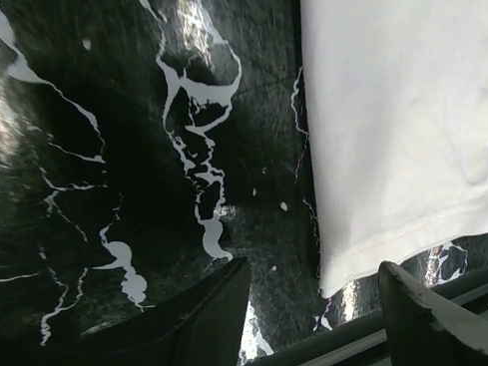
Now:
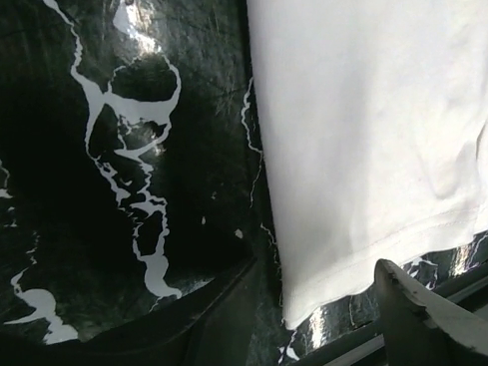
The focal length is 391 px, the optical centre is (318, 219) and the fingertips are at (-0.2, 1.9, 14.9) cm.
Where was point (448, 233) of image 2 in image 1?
[479, 219]
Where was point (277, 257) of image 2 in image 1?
[317, 230]
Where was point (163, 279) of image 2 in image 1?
[217, 242]
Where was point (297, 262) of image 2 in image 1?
[334, 236]
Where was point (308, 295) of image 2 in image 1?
[342, 267]
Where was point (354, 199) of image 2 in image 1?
[388, 180]
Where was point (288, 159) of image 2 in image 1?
[330, 140]
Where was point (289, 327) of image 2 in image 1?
[325, 296]
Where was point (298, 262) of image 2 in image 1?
[335, 236]
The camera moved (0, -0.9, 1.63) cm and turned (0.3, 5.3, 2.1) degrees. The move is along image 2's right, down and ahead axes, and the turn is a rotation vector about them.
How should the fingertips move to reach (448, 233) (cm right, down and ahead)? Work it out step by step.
In image 1: (479, 219)
Lens distortion: small
Without the rotation = (479, 219) rotated by (-0.3, -5.3, -2.1) degrees = (438, 216)
Parallax in y = 216 - 233 = -17 px
Pixels from centre = 216 - 219 = -3 px
Depth = (focal length · move down - pixels from centre · move ahead) / parallax = (391 · (-0.9) - (-3) · 1.63) / (-17) = (-351.9 - (-4.89)) / (-17) = -347.01 / (-17) = 20.4 cm
Right of the camera = (x - centre x) · depth / focal length = (448 - 318) · 20.4 / 391 = 6.8 cm
Down from the camera = (y - centre y) · depth / focal length = (233 - 219) · 20.4 / 391 = 0.7 cm
Offset = (right, down, depth) - fingertips = (6.8, 0.7, 20.4) - (-0.2, 1.9, 14.9) = (7.0, -1.2, 5.5) cm
Would the fingertips close on that exact spot? no
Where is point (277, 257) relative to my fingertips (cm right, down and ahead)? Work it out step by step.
In image 1: (317, 230)
Lens distortion: small
Without the rotation = (317, 230) rotated by (-0.3, -5.3, -2.1) degrees = (281, 233)
Parallax in y = 233 - 257 = -24 px
Pixels from centre = 233 - 219 = 14 px
Depth = (focal length · move down - pixels from centre · move ahead) / parallax = (391 · (-0.9) - 14 · 1.63) / (-24) = (-351.9 - 22.82) / (-24) = -374.72 / (-24) = 15.6 cm
Right of the camera = (x - centre x) · depth / focal length = (277 - 318) · 15.6 / 391 = -1.6 cm
Down from the camera = (y - centre y) · depth / focal length = (257 - 219) · 15.6 / 391 = 1.5 cm
Offset = (right, down, depth) - fingertips = (-1.6, 1.5, 15.6) - (-0.2, 1.9, 14.9) = (-1.4, -0.4, 0.7) cm
Would the fingertips close on that exact spot? maybe
